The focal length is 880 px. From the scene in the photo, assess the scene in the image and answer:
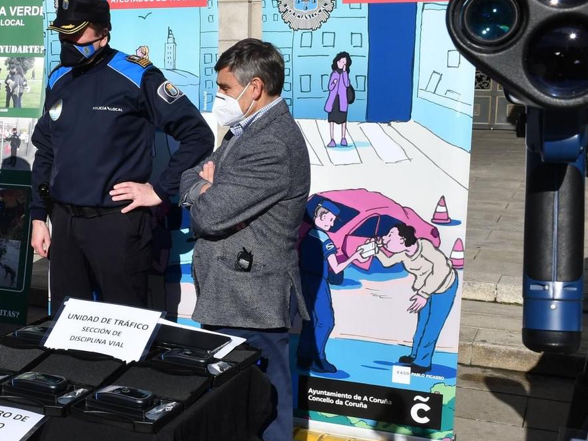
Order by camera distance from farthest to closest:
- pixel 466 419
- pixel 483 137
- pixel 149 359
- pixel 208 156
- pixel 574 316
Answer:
pixel 483 137 → pixel 466 419 → pixel 208 156 → pixel 149 359 → pixel 574 316

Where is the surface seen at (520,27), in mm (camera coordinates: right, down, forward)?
(335, -291, 1409)

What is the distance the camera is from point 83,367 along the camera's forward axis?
2.49 meters

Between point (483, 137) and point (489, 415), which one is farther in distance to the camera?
point (483, 137)

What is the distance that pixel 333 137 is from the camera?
4.03 meters

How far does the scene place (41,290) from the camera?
6477 mm

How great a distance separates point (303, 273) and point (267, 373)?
3.41ft

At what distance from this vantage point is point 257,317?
3.09 m

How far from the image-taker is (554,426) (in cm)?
453

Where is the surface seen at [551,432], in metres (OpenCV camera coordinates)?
(1.22, 1.02, 4.48)

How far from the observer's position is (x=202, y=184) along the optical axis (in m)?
3.13

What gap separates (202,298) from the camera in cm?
317

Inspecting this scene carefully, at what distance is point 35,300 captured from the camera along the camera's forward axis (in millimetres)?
6356

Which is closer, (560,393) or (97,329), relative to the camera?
(97,329)

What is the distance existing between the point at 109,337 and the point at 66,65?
66.6 inches

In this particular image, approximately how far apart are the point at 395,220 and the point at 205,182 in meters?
1.15

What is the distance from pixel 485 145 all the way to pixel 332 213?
9557 mm

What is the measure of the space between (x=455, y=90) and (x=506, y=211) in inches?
195

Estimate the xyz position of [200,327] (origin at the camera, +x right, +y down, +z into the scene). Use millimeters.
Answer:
(-350, 400, 3287)

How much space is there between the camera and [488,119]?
14717 millimetres

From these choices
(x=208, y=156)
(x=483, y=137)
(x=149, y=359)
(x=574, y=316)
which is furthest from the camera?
(x=483, y=137)

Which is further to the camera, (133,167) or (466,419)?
(466,419)

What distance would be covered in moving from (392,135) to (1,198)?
2.72 m
